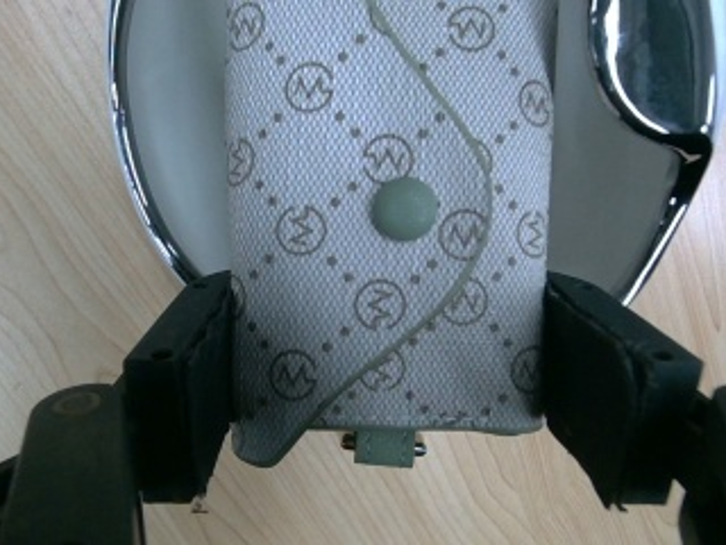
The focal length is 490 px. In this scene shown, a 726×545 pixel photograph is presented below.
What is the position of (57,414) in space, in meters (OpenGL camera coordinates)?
(-0.039, -0.018, -0.061)

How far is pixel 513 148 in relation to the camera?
0.08 meters

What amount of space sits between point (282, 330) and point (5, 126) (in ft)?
0.43

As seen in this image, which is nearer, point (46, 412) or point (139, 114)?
point (46, 412)

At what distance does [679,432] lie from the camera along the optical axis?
6.9 centimetres

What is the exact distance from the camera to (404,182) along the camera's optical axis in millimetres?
82

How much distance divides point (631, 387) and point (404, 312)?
1.37 inches

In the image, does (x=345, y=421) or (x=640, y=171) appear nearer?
(x=345, y=421)

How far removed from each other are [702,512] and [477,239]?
48 mm

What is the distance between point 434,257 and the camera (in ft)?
0.27

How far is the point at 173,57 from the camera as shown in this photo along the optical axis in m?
0.11

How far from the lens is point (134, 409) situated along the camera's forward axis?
0.217 feet

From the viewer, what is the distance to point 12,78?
0.15 metres

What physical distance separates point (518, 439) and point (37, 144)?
9.65 inches

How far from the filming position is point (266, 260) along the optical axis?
0.08 m

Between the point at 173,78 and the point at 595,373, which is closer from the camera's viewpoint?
the point at 595,373

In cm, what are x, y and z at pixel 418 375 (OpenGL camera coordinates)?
(1.0, -1.8, -8.6)

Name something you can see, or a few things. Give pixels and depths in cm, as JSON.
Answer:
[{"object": "grey patterned pouch", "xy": [386, 228], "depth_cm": 8.2}]
